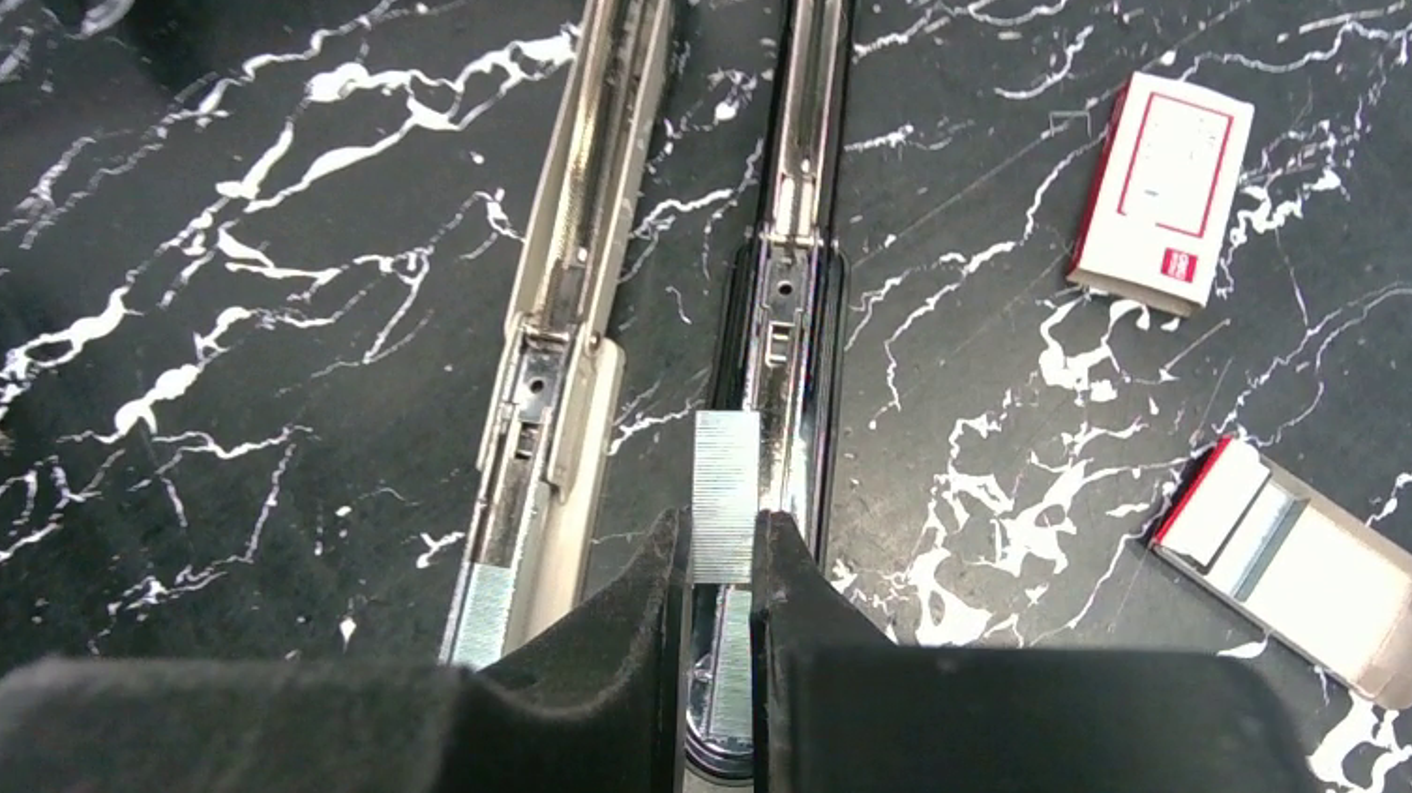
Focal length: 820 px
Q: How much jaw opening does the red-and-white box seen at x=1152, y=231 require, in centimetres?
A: Around 4.0 cm across.
